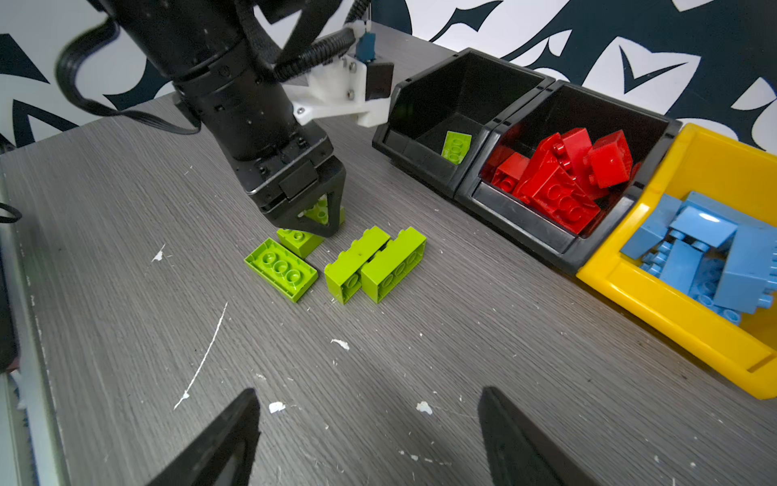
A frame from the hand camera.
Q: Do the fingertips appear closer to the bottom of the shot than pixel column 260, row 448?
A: No.
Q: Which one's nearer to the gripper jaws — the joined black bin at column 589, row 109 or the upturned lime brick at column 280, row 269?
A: The upturned lime brick is nearest.
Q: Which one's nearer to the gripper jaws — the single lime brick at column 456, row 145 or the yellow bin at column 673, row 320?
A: The yellow bin is nearest.
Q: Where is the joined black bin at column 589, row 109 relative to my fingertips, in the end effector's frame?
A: You'd move 9.5 inches to the right, 3.0 inches up and 10.4 inches forward.
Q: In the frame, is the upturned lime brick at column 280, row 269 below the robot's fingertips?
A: No.
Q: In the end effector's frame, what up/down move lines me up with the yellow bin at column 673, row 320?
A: In the gripper's own frame, the vertical correction needed to align with the yellow bin at column 673, row 320 is 1.8 inches down.
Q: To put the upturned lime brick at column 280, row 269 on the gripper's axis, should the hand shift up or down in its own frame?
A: Go down.
